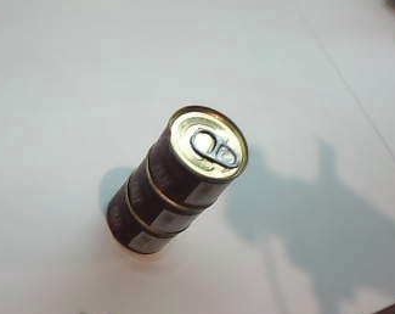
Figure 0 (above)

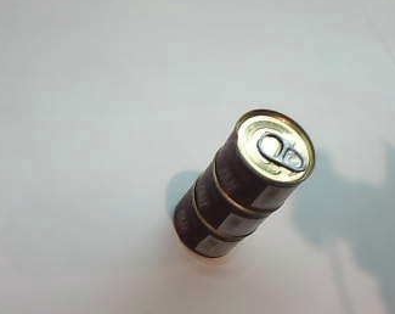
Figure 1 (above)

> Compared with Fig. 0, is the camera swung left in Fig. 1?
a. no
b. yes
b
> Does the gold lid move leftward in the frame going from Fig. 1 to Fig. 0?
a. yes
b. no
a
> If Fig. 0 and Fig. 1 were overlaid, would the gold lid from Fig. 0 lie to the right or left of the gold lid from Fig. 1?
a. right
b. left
b
